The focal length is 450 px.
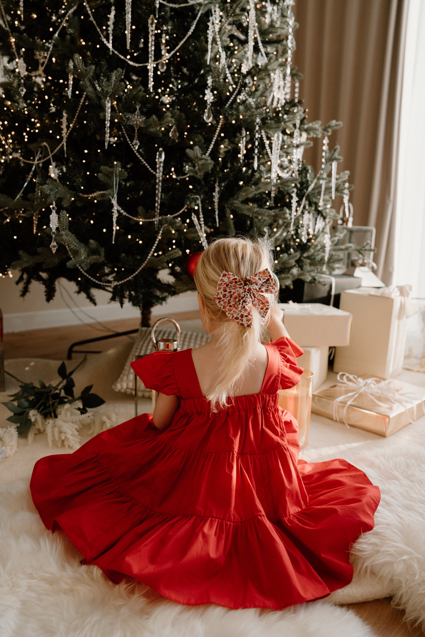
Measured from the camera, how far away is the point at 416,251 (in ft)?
10.0

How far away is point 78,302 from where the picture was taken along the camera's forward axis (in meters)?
3.35

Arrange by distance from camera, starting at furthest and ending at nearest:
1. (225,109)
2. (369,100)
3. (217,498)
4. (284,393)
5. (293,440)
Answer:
(369,100) → (225,109) → (284,393) → (293,440) → (217,498)

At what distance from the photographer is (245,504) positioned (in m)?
1.00

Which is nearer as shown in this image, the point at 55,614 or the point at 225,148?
the point at 55,614

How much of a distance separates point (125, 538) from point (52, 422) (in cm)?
74

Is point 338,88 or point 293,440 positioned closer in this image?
point 293,440

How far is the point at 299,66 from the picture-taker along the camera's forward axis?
355 cm

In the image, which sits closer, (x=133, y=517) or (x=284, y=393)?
(x=133, y=517)

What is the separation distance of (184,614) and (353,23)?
3691 mm

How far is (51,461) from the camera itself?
1.22m

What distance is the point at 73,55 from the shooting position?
1.64 m

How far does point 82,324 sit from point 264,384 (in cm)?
247

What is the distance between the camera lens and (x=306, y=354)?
1.90 m

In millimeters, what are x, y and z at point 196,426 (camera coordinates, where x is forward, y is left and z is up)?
(1089, 39, -261)

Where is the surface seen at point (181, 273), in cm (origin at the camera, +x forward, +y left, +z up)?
(192, 13, 19)

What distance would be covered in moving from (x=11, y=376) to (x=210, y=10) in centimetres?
174

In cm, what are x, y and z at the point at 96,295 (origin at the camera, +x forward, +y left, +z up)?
(343, 88, 18)

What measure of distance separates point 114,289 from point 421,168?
7.49 feet

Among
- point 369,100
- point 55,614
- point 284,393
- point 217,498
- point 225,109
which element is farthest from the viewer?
point 369,100

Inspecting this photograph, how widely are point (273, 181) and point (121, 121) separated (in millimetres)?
643

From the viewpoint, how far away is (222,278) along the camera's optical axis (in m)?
0.99

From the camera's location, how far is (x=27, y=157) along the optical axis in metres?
1.79
